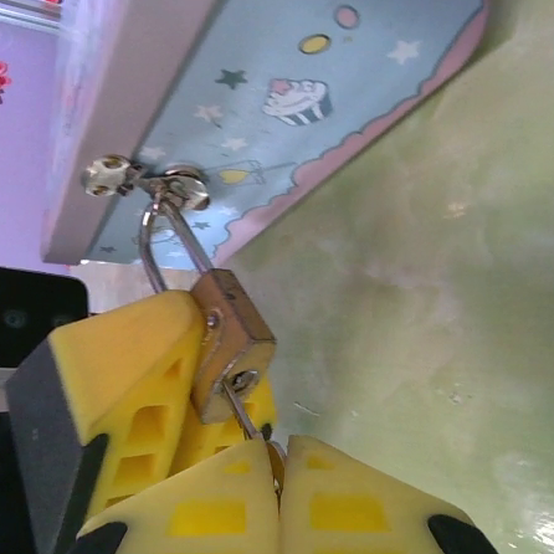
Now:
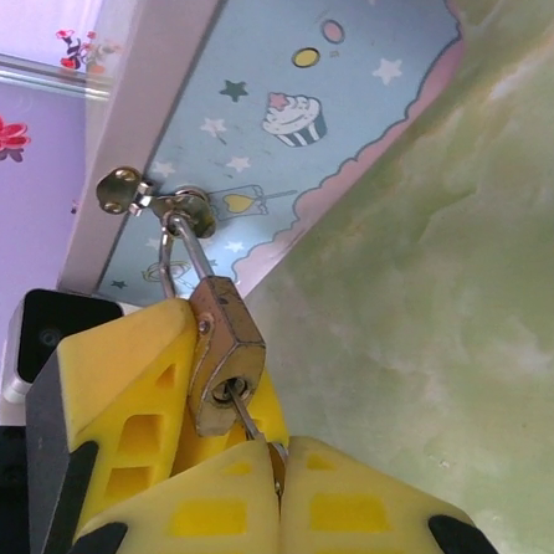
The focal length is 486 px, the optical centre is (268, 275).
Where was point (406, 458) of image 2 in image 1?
[407, 394]
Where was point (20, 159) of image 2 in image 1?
[0, 101]
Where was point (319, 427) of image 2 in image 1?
[304, 364]
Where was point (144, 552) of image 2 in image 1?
on the gripper
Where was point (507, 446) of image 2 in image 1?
[542, 370]
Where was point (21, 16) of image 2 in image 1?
out of view
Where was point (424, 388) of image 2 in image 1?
[432, 305]
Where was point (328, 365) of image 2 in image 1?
[316, 290]
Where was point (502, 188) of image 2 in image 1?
[550, 26]
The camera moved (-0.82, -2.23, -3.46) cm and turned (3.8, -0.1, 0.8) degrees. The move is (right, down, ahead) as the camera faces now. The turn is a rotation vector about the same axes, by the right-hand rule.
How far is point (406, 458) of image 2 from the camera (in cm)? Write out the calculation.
Match in image 1: (407, 394)
Lens distortion: small
Without the rotation = (407, 394) rotated by (-3.8, 0.1, -0.8) degrees = (412, 427)
Disparity in y = 427 - 458 = -31 px
Pixels from centre = 427 - 275 = 152 px
Depth = (focal length * move down - pixels from centre * move ahead) / disparity = (486 * (-2.23) - 152 * (-3.46)) / (-31) = (-1083.78 - (-525.92)) / (-31) = -557.86 / (-31) = 18.0 cm
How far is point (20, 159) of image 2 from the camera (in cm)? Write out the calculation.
Match in image 1: (0, 101)
Lens distortion: small
Without the rotation = (0, 101) rotated by (-3.8, 0.1, -0.8) degrees = (5, 140)
Disparity in y = 140 - 159 = -19 px
Pixels from centre = 140 - 275 = -135 px
Depth = (focal length * move down - pixels from centre * move ahead) / disparity = (486 * (-2.23) - (-135) * (-3.46)) / (-19) = (-1083.78 - 467.1) / (-19) = -1550.88 / (-19) = 81.6 cm
